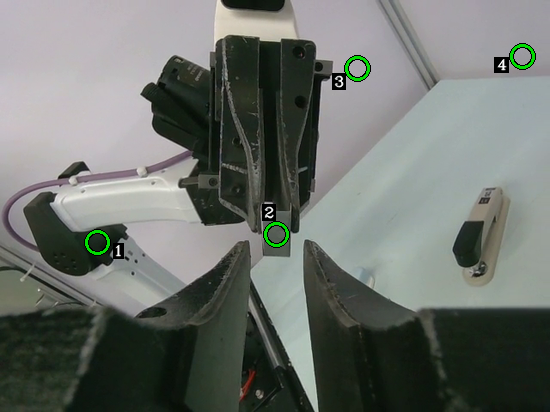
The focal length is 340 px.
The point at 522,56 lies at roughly 618 mm from the camera.
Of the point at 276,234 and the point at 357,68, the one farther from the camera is the point at 357,68.
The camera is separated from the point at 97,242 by 434 mm.
